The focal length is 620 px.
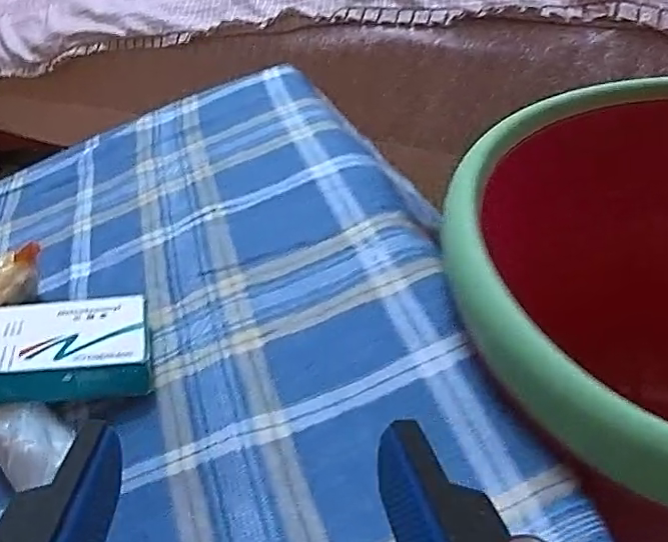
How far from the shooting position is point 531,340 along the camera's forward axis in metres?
0.19

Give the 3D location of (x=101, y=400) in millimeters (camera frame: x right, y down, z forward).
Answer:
(-103, 59, 258)

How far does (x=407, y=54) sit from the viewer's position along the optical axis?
2.449ft

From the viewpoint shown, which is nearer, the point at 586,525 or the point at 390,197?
the point at 586,525

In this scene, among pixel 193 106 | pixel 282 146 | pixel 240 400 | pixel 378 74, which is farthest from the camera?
pixel 378 74

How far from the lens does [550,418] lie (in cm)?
18.7

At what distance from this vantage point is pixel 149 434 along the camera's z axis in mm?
239

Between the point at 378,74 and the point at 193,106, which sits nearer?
the point at 193,106

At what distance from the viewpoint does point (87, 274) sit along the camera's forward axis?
1.078 ft

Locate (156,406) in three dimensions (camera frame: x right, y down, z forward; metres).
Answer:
(-0.074, 0.058, 0.249)

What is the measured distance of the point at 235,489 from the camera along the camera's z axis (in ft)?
0.70

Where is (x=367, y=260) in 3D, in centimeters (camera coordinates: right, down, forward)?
(1.5, -0.5, 28.2)

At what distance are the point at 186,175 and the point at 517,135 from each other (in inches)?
8.05

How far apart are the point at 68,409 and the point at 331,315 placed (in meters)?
0.13

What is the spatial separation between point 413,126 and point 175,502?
0.68m

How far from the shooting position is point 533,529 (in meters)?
0.18

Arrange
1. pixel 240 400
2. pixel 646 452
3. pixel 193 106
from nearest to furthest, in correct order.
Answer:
pixel 646 452, pixel 240 400, pixel 193 106

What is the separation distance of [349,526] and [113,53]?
1.06 meters

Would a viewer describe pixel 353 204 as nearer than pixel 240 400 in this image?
No

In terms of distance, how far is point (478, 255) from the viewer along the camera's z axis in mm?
224

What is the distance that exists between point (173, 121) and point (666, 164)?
34.1 centimetres

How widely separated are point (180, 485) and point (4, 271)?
15.7 cm

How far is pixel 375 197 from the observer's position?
0.31 metres
